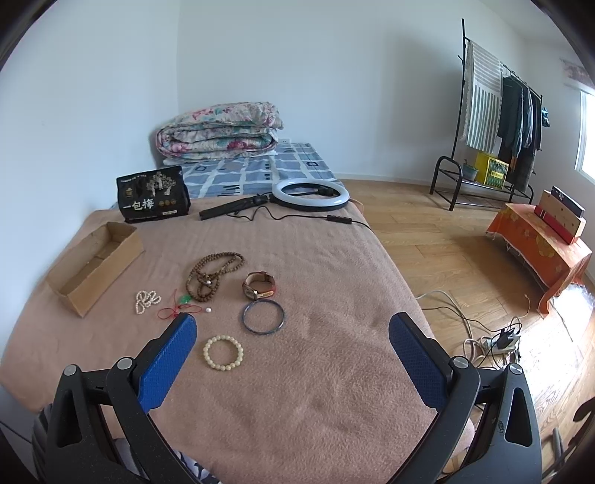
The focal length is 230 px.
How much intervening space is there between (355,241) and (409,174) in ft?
5.745

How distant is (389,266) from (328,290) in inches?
6.60

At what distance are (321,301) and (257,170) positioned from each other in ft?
2.679

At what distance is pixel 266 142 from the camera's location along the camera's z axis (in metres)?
1.207

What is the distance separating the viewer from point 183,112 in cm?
138.7

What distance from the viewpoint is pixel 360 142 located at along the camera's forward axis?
5.517ft

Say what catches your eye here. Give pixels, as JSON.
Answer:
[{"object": "window", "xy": [588, 130]}, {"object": "floor", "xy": [569, 309]}]

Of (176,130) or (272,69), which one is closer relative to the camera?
(176,130)

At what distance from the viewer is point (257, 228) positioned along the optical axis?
1.912 feet

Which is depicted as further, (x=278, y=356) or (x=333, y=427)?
(x=278, y=356)

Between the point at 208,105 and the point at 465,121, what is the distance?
1.970 m

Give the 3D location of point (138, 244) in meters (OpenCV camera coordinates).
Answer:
(-0.377, -0.009, 0.469)

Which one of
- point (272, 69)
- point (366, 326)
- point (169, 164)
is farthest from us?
point (272, 69)

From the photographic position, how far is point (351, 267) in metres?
0.460

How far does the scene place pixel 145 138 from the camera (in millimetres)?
1005

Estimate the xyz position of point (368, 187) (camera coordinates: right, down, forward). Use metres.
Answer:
(0.614, -0.485, 1.736)

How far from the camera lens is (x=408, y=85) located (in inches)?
53.98

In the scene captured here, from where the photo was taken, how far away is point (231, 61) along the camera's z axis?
121.4cm
